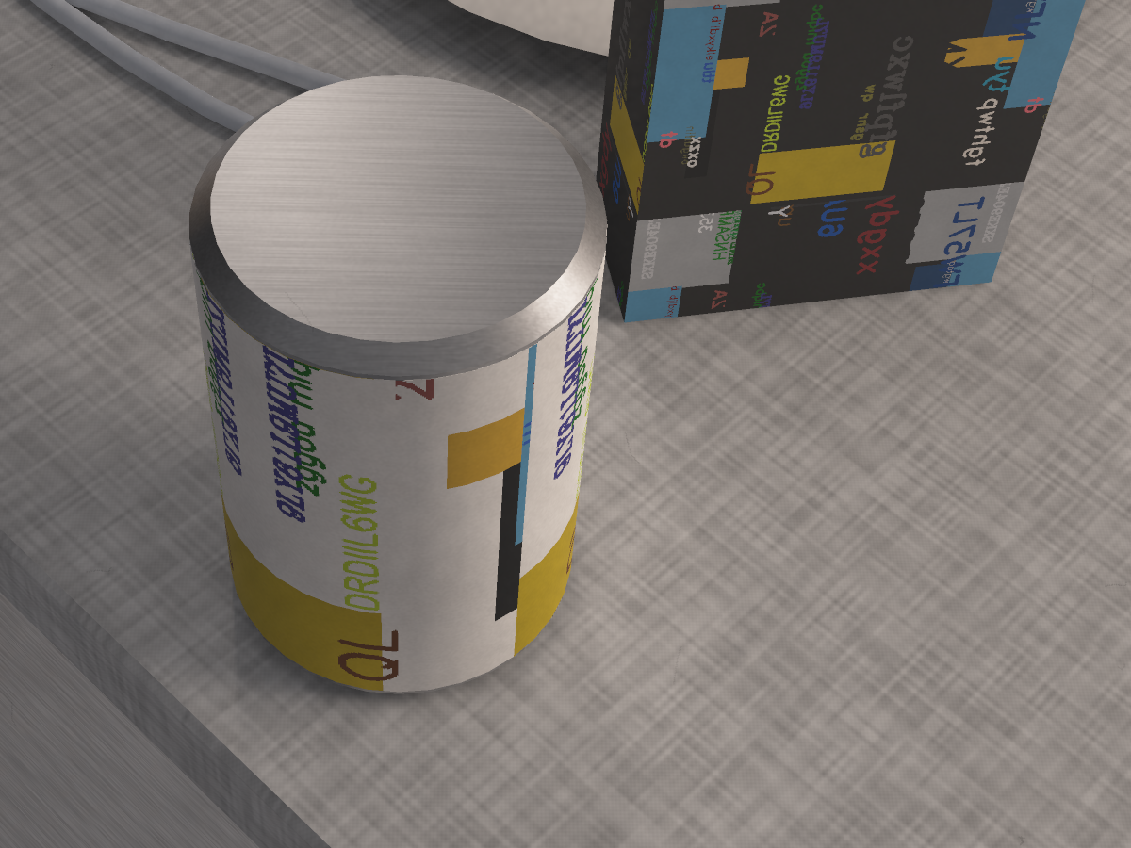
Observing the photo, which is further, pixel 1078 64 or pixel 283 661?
pixel 1078 64

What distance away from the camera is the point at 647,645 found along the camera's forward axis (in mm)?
424

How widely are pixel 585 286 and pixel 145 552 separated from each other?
0.457ft

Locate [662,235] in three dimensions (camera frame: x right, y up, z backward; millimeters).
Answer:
(22, 44, -458)

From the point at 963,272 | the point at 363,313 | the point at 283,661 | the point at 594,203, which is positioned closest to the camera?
the point at 363,313

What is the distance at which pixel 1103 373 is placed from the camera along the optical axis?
48.0cm

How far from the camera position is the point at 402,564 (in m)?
0.371

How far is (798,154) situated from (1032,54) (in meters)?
0.055

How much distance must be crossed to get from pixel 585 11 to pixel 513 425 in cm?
21.6

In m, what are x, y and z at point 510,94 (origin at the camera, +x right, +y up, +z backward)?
(-0.015, 0.088, -0.530)

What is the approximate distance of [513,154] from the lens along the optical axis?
357mm

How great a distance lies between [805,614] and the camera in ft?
1.414

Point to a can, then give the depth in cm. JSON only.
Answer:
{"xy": [399, 373], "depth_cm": 32.8}

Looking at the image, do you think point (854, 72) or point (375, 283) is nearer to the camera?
point (375, 283)

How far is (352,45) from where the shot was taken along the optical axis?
1.766 ft

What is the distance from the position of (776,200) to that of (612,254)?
0.048 metres

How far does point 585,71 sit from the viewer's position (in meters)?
0.538

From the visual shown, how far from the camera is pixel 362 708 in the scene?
410 mm
